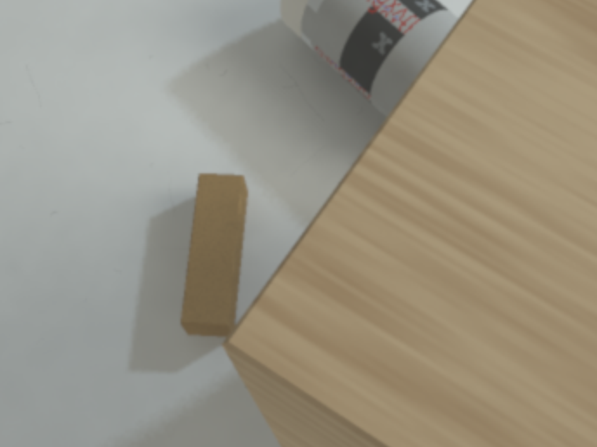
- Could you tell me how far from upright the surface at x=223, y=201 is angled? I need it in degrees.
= 90
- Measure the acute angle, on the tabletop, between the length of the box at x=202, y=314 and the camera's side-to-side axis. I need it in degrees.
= 86
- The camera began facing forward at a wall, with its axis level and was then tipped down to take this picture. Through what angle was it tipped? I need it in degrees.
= 67
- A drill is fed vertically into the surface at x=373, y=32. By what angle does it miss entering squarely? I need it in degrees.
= 32
